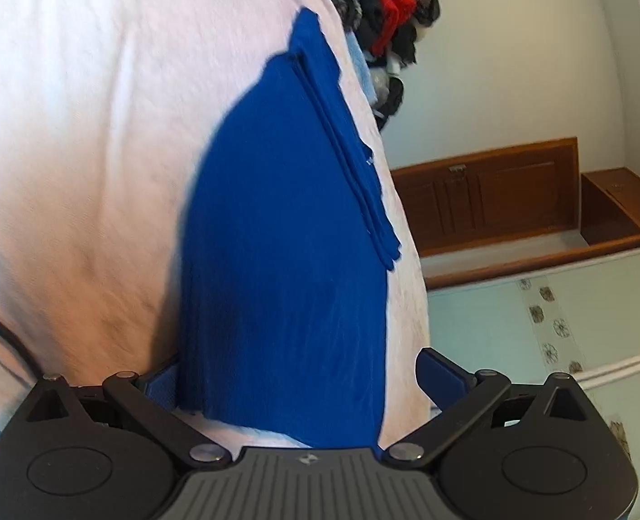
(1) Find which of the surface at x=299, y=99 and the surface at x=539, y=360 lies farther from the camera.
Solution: The surface at x=539, y=360, I'd say.
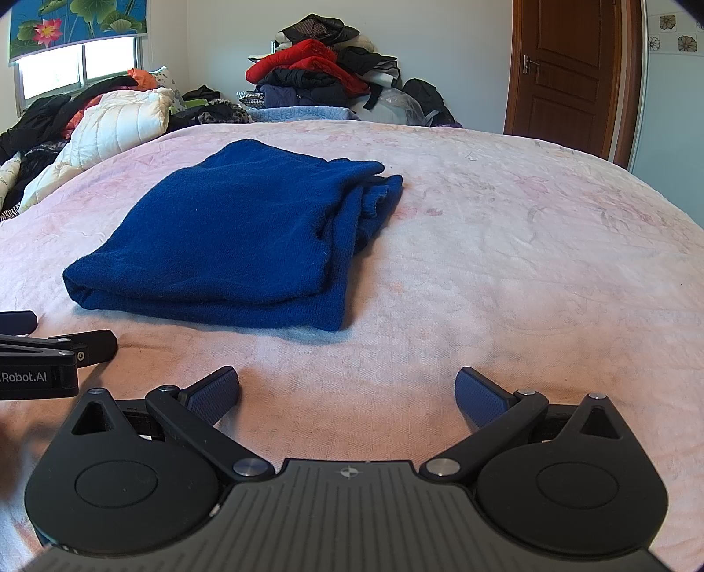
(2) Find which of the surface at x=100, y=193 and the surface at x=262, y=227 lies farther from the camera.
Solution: The surface at x=100, y=193, I'd say.
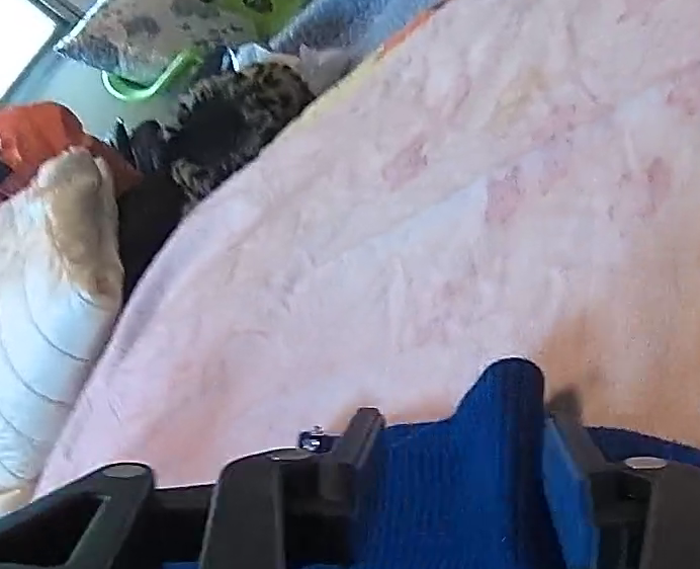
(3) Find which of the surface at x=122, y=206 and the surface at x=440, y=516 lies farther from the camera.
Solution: The surface at x=122, y=206, I'd say.
